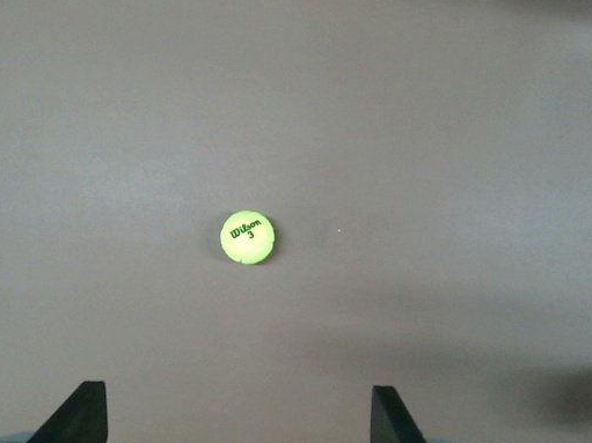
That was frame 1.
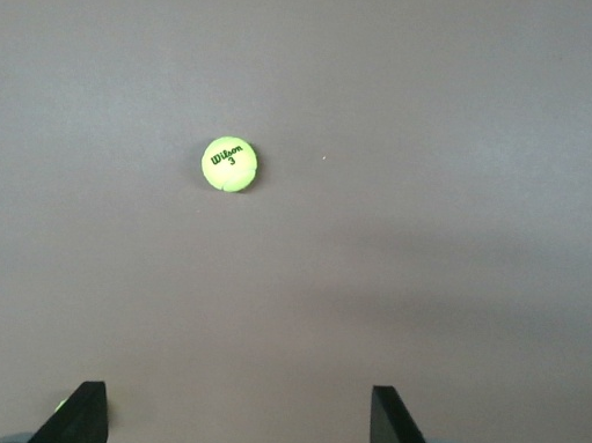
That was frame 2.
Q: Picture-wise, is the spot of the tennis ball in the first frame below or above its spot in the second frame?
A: below
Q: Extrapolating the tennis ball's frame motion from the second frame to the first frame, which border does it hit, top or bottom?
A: bottom
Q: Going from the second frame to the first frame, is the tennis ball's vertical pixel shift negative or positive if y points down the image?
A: positive
